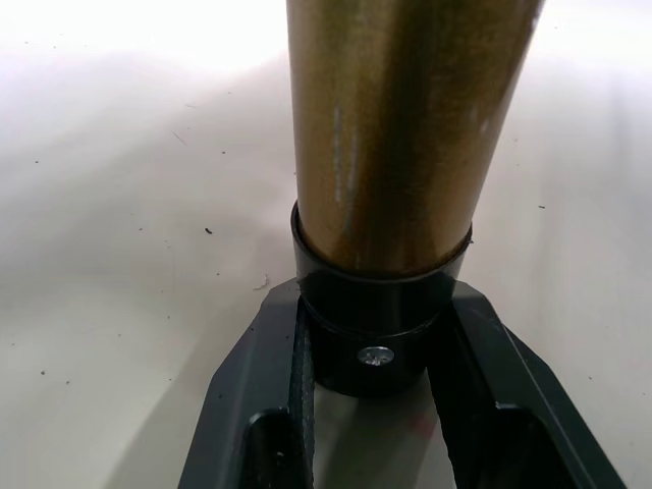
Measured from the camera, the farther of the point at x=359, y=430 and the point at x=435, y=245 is the point at x=359, y=430.
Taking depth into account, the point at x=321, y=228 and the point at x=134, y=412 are 0.060 m apart.
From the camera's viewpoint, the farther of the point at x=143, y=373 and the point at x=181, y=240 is the point at x=181, y=240.
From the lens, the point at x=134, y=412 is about 0.086 m away.
